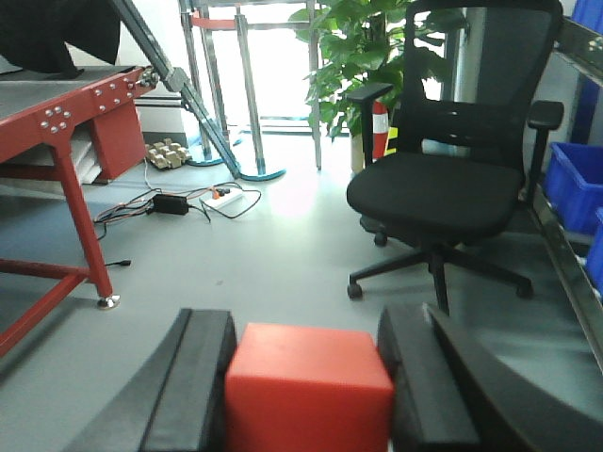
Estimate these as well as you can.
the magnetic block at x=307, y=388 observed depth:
0.08 meters.
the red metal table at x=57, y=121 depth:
1.42 meters.
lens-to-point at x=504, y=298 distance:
1.61 meters.
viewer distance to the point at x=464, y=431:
0.07 meters.
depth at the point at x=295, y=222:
2.17 meters.
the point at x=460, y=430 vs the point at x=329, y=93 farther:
The point at x=329, y=93.
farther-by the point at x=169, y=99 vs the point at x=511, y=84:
0.62 meters.
